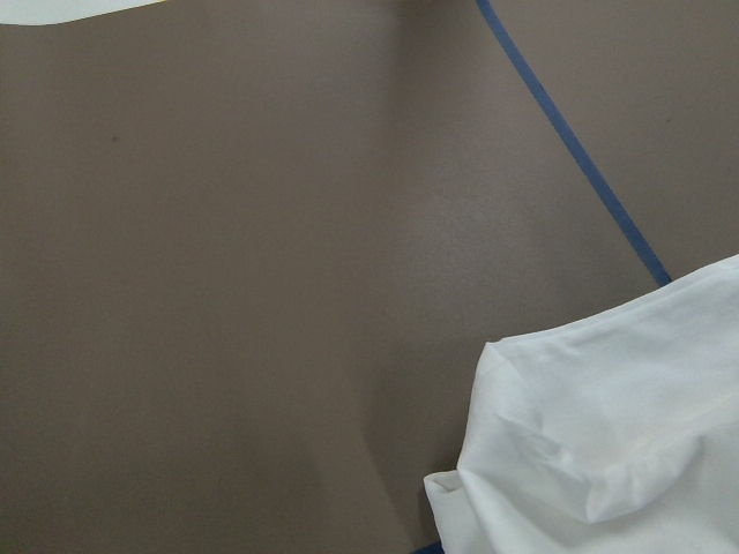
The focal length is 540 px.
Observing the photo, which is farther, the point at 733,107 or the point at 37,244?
the point at 733,107

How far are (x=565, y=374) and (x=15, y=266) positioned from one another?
0.306 m

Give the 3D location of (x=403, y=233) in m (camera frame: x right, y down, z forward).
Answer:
(0.020, -0.028, 0.318)

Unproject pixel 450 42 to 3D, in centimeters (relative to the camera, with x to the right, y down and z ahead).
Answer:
(5.8, -17.2, 38.8)

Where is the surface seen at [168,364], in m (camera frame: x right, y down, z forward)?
(-0.105, 0.044, 0.279)

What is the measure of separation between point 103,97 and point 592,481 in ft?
1.211

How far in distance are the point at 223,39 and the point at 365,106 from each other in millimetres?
116

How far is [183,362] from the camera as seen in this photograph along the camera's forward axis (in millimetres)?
279

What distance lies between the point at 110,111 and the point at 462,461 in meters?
0.303

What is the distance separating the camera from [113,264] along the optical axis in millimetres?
301

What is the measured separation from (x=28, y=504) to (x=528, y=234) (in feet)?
0.967

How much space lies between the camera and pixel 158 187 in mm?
324

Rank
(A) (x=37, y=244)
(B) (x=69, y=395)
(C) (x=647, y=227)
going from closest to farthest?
(B) (x=69, y=395)
(A) (x=37, y=244)
(C) (x=647, y=227)

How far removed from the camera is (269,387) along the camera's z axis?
0.275m

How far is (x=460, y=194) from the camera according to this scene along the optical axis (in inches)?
13.07

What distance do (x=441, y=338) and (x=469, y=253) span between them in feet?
0.185

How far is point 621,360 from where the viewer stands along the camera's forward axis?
287mm

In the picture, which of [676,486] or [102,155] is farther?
[102,155]

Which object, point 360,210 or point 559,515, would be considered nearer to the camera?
point 559,515

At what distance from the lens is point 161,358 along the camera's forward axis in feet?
0.918

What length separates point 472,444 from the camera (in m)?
0.265

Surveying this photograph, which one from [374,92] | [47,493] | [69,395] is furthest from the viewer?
[374,92]

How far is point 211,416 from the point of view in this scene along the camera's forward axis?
10.54 inches
